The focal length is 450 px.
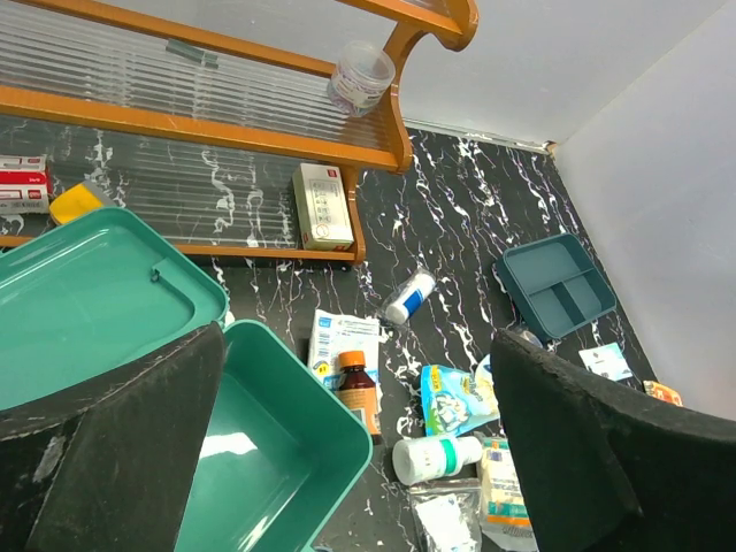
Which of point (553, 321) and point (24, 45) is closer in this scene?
point (24, 45)

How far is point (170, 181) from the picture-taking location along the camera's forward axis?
0.537 m

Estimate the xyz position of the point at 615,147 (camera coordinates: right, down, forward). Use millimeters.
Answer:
(514, -263, 896)

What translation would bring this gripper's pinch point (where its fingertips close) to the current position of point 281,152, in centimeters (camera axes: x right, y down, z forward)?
(-7.2, -13.9, 27.7)

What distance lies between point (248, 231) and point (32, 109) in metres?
0.255

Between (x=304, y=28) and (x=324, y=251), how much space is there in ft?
1.047

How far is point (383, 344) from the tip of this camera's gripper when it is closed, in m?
0.420

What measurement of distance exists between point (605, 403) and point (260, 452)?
0.411 meters

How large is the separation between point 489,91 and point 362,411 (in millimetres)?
635

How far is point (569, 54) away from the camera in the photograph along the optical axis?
2.547ft

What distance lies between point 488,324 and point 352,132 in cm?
34.3

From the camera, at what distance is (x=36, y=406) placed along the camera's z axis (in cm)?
8.0

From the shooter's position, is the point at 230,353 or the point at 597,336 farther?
the point at 597,336

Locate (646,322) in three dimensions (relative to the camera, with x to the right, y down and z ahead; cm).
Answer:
(53.7, 8.2, 83.5)

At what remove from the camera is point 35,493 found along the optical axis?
65mm

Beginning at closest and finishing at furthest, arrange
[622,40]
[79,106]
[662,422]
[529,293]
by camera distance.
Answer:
[662,422] → [79,106] → [529,293] → [622,40]

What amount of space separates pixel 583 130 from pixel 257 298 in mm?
818

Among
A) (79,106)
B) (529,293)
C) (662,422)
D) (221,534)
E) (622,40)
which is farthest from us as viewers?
(622,40)

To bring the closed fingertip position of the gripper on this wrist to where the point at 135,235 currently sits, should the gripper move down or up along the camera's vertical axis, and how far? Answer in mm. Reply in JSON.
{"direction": "up", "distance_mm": 59}

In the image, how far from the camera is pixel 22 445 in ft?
0.203

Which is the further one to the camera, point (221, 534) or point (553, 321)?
point (553, 321)

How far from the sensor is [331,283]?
0.571 meters

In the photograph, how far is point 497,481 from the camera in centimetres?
51.6

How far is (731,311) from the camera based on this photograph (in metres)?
0.722

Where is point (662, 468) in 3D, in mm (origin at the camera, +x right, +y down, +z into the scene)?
(43, 27, 63)

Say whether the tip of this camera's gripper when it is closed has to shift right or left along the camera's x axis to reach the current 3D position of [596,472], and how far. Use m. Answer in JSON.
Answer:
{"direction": "right", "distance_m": 0.045}

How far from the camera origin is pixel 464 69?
754 mm
